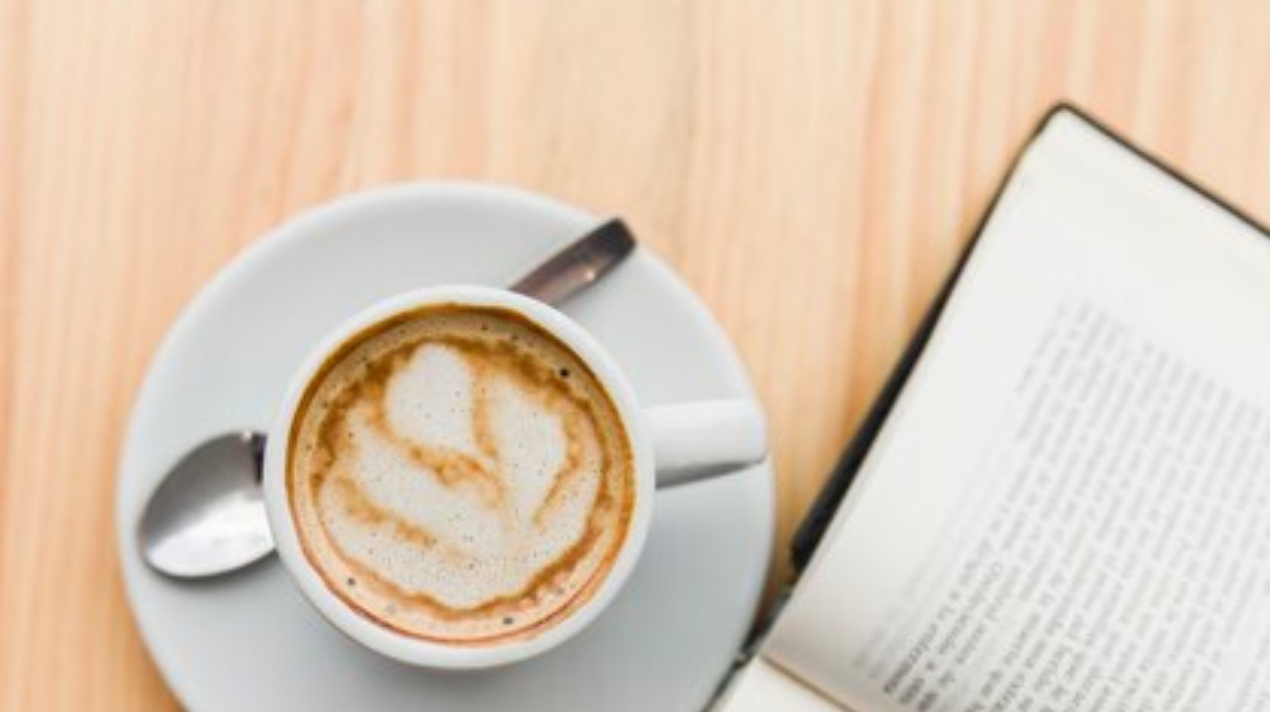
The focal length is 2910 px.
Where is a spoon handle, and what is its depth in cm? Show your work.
Pixel: (577, 265)
Edges: (519, 292), (635, 234)
Size in the image = sqrt((635 - 519)**2 + (292 - 234)**2) = 130 px
Real size ~ 2.8 cm
Depth = focal length * real size / size in the image = 2910 * 2.8 / 130 = 62.7 cm
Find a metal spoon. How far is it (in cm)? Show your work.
Pixel: (228, 462)
Edges: (143, 552), (628, 231)
Size in the image = sqrt((628 - 143)**2 + (552 - 231)**2) = 582 px
Real size ~ 12.7 cm
Depth = focal length * real size / size in the image = 2910 * 12.7 / 582 = 63.5 cm
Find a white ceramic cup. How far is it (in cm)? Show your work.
Pixel: (644, 425)
Edges: (274, 528), (759, 413)
Size in the image = sqrt((759 - 274)**2 + (528 - 413)**2) = 498 px
Real size ~ 10.2 cm
Depth = focal length * real size / size in the image = 2910 * 10.2 / 498 = 59.6 cm
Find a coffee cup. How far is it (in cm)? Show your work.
Pixel: (474, 474)
Edges: (268, 504), (765, 431)
Size in the image = sqrt((765 - 268)**2 + (504 - 431)**2) = 502 px
Real size ~ 10.7 cm
Depth = focal length * real size / size in the image = 2910 * 10.7 / 502 = 62.0 cm
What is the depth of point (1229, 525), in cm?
63.7
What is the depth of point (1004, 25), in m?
0.664
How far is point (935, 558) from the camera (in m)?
0.628
